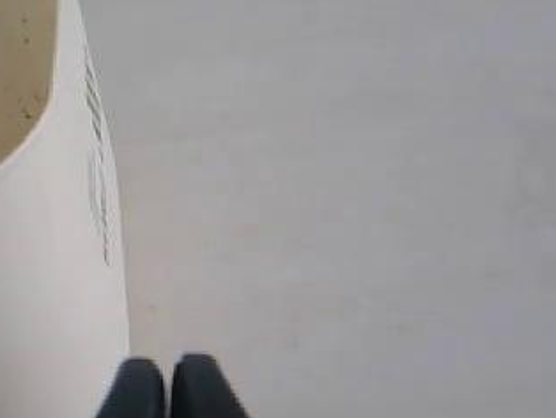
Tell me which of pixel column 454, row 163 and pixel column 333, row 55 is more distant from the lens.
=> pixel column 333, row 55
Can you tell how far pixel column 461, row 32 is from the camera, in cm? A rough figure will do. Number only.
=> 51
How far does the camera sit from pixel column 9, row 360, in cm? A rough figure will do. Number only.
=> 24
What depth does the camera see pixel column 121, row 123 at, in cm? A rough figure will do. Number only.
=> 48
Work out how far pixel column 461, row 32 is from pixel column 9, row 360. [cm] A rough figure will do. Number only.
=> 35
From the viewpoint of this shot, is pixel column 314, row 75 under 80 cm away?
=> Yes.
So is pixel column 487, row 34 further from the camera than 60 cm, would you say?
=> No.
